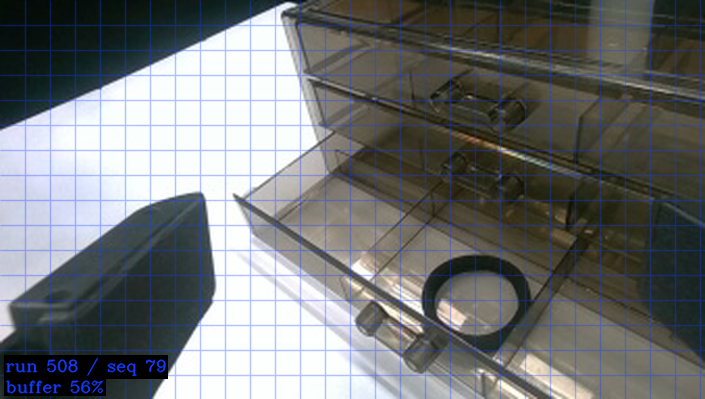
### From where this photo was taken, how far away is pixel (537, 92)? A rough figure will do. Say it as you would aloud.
One hundred forty-four millimetres.

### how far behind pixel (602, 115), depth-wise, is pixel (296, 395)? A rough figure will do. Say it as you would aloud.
Fifty-one millimetres.

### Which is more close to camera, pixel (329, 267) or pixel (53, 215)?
Pixel (329, 267).

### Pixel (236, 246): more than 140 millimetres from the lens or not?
Yes.

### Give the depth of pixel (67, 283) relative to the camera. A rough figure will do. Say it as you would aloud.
Sixty millimetres.

